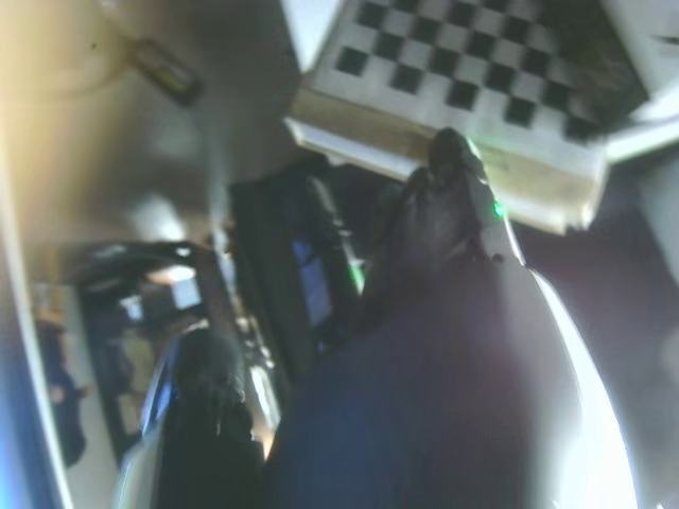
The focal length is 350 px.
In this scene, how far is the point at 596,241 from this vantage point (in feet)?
1.634

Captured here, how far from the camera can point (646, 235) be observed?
42.6 centimetres

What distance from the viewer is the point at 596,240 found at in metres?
0.498

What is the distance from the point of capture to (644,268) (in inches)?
17.36

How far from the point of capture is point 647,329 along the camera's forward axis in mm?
448

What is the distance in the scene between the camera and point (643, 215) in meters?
0.424

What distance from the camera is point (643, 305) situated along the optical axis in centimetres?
45.0

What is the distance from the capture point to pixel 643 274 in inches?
17.43
